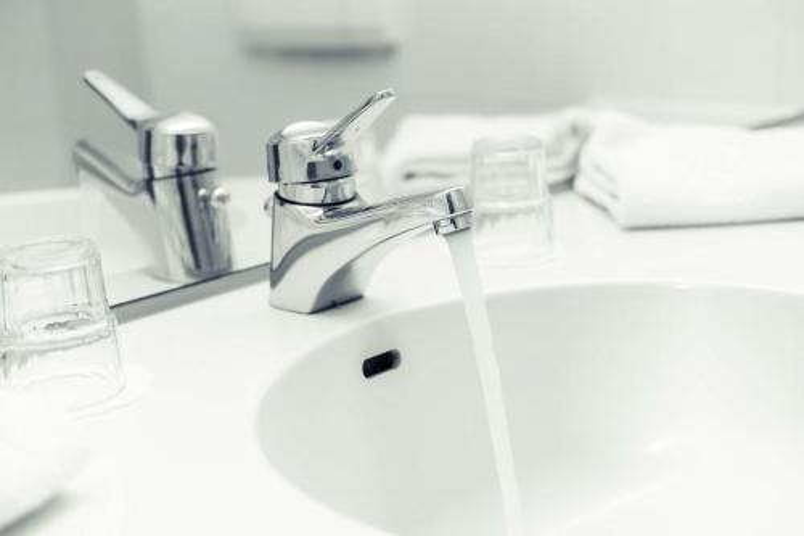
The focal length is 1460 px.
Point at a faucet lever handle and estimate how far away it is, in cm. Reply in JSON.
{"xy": [354, 123], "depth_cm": 88.2}
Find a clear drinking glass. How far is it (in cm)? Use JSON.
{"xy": [512, 202], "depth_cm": 112.1}
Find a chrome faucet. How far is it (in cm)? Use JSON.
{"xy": [338, 213], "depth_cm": 91.5}
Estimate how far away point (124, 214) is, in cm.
98.1
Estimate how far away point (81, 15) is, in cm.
94.5
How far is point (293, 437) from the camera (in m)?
0.891
